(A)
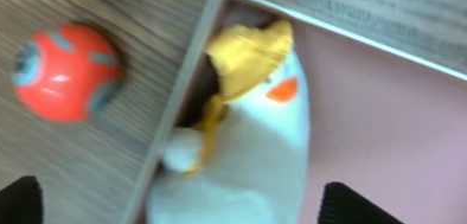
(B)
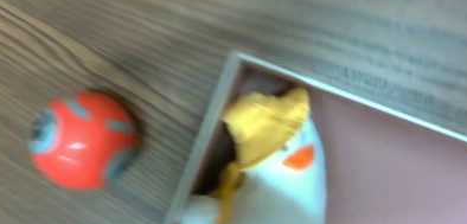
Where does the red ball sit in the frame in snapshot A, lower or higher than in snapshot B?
higher
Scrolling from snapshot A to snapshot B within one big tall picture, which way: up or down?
up
